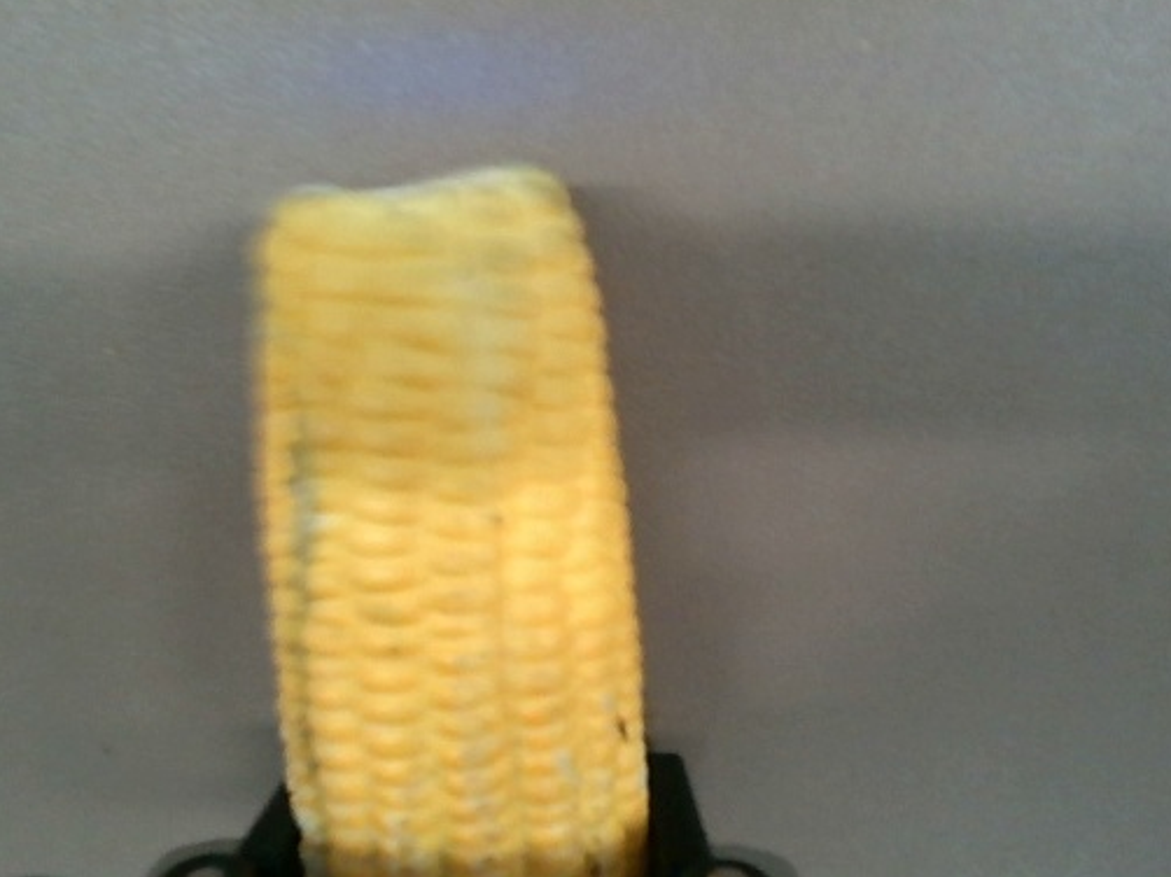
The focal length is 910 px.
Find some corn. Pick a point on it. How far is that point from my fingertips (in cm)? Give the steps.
Where the fingertips would meet: at (496, 801), depth ≈ 16.4 cm
Corn: at (444, 514), depth ≈ 11.1 cm
Ahead = object depth − fingertip depth = 11.1 − 16.4 = -5.3 cm
Right of the fingertips ≈ -0.3 cm
Down from the fingertips ≈ -5.5 cm
Total distance = √(ahead² + right² + down²) = √((-5.3)² + (-0.3)² + (-5.5)²) = 7.6 cm
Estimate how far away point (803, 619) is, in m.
0.144
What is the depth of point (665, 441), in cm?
13.5
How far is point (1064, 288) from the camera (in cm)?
12.8
